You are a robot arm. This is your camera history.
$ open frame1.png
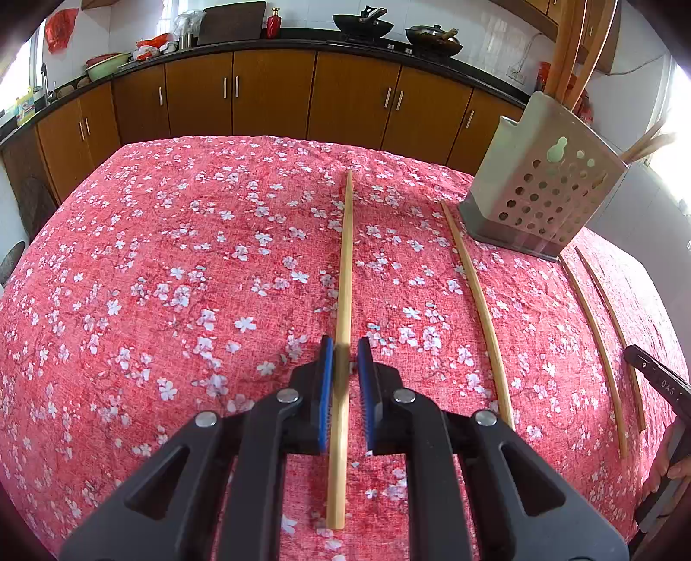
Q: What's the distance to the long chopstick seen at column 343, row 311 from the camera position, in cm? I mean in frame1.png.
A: about 14.4 cm
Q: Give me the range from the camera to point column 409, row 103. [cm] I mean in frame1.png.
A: about 104.1 cm
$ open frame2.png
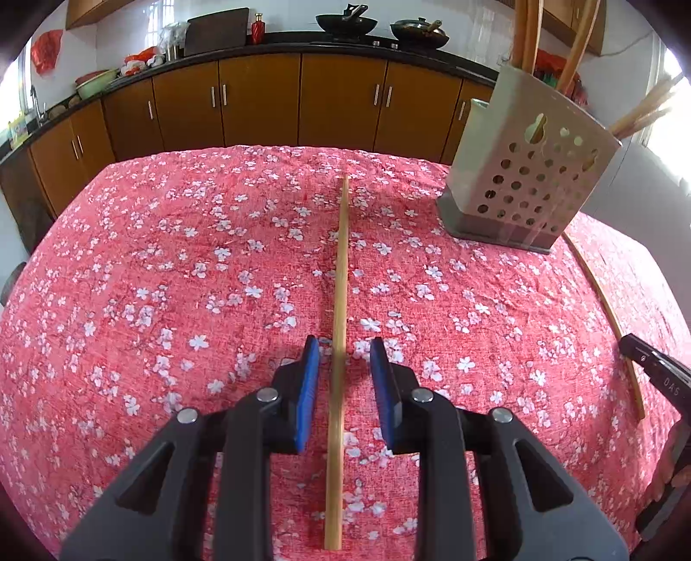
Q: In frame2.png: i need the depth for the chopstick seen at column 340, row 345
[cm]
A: about 13.2 cm
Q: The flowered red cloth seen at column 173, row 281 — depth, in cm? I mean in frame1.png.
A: about 13.9 cm
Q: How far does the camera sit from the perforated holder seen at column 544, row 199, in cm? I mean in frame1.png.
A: about 17.4 cm
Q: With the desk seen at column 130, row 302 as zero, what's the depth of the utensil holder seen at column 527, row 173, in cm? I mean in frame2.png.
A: about 2.1 cm
